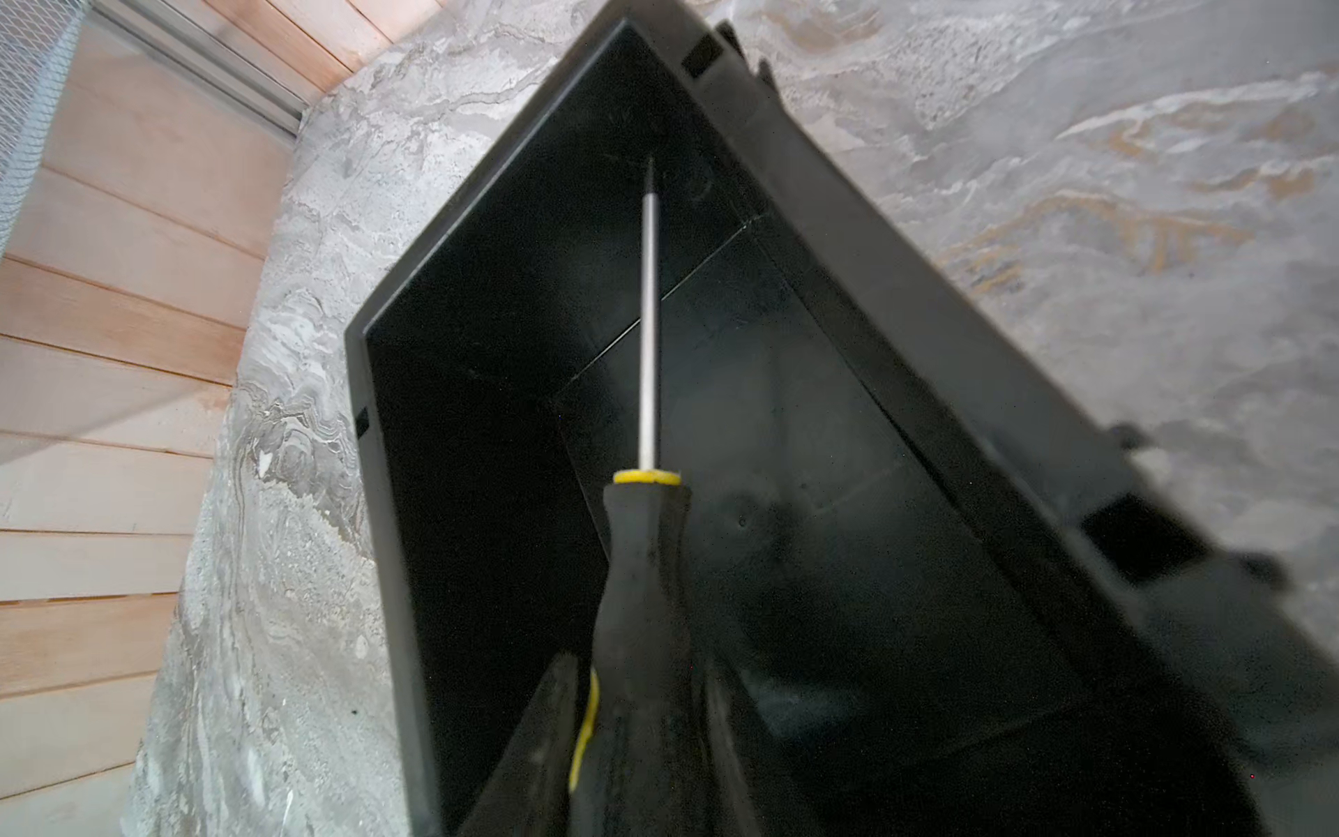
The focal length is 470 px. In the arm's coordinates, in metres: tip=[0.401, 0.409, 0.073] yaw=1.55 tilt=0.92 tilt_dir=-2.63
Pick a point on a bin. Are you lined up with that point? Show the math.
Bin: pixel (471, 448)
Spot straight below the gripper: (731, 638)
Gap right in the picture ≈ -0.056 m
Gap up in the picture ≈ 0.050 m
Picture right, in the arm's axes = (cos(yaw), sin(yaw)) = (cos(1.55), sin(1.55)) = (0.021, 1.000)
Picture up, in the arm's axes = (-sin(yaw), cos(yaw)) = (-1.000, 0.021)
Move = gap right * picture right + gap up * picture up = -0.056 * (0.021, 1.000) + 0.050 * (-1.000, 0.021) = (-0.051, -0.055) m
Goal = tip + move = (0.401, 0.409) + (-0.051, -0.055) = (0.350, 0.354) m
Distance to move = sqrt((-0.051)^2 + (-0.055)^2) = 0.075 m
Lined up (within 0.02 m)? 0.075 >= 0.02, so no
